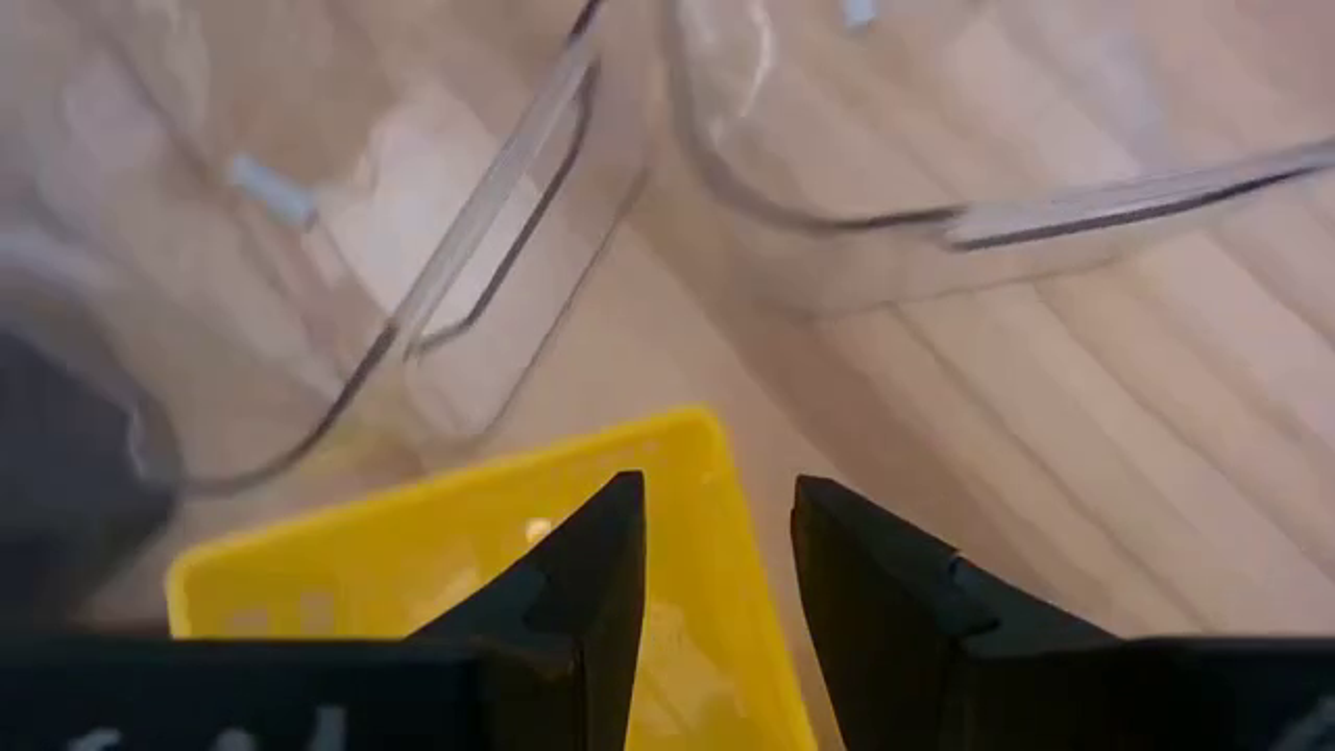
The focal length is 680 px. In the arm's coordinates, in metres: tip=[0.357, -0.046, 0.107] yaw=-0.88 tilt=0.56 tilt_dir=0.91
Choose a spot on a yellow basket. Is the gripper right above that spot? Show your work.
Yellow basket: at (355, 572)
Spot straight below the gripper: (743, 503)
Gap right in the image ≈ -0.126 m
Gap up in the image ≈ -0.023 m
Image right, in the arm's axes = (cos(yaw), sin(yaw)) = (cos(-0.88), sin(-0.88)) = (0.637, -0.771)
Image up, in the arm's axes = (-sin(yaw), cos(yaw)) = (0.771, 0.637)
Move = gap right * image right + gap up * image up = -0.126 * (0.637, -0.771) + (-0.023) * (0.771, 0.637) = (-0.098, 0.082) m
Goal = tip + move = (0.357, -0.046) + (-0.098, 0.082) = (0.259, 0.036) m
Distance to move = sqrt((-0.098)^2 + 0.082^2) = 0.128 m
Lined up (within 0.02 m)? 0.128 >= 0.02, so no
